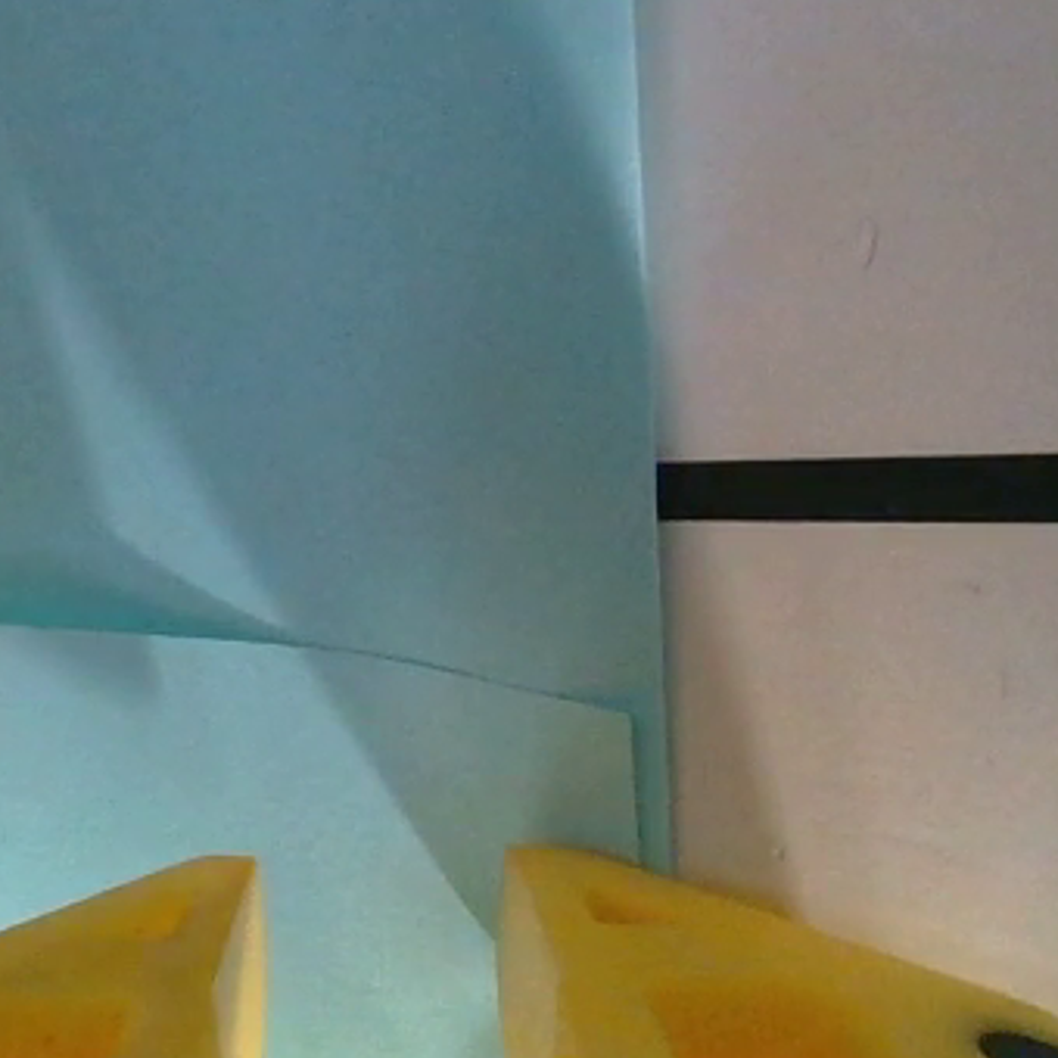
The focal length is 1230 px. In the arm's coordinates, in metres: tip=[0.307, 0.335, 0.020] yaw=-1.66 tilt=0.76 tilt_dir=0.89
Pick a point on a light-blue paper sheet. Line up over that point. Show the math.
Light-blue paper sheet: pixel (178, 312)
Going straight down, the gripper lands at: (427, 891)
Offset right in the image ≈ -0.024 m
Offset up in the image ≈ 0.047 m
Image right, in the arm's axes = (cos(yaw), sin(yaw)) = (cos(-1.66), sin(-1.66)) = (-0.089, -0.996)
Image up, in the arm's axes = (-sin(yaw), cos(yaw)) = (0.996, -0.089)
Move = offset right × image right + offset up × image up = -0.024 × (-0.089, -0.996) + 0.047 × (0.996, -0.089) = (0.049, 0.020) m
Target = tip + move = (0.307, 0.335) + (0.049, 0.020) = (0.356, 0.355) m
Length of the move = √(0.049² + 0.020²) = 0.053 m
Lined up to begin with (within 0.02 m)? 0.053 ≥ 0.02, so no
